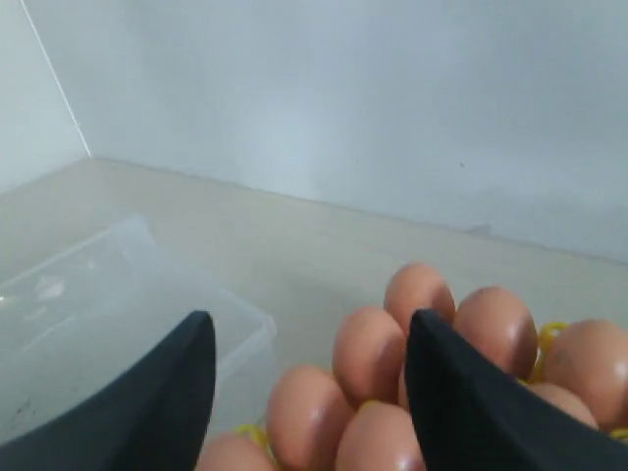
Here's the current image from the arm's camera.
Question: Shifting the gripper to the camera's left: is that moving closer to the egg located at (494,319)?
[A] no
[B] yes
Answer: [A] no

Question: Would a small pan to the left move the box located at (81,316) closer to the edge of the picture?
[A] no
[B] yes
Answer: [A] no

